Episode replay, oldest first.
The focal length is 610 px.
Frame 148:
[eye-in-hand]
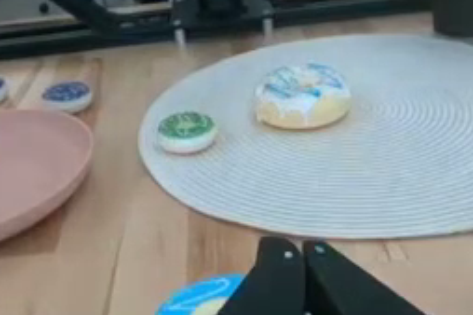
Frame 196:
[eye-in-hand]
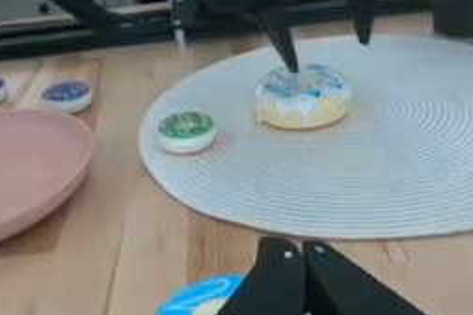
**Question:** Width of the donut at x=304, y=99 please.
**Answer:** 7.9 cm

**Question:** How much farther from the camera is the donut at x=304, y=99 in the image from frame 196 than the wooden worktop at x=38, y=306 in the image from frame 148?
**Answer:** 15.2 cm

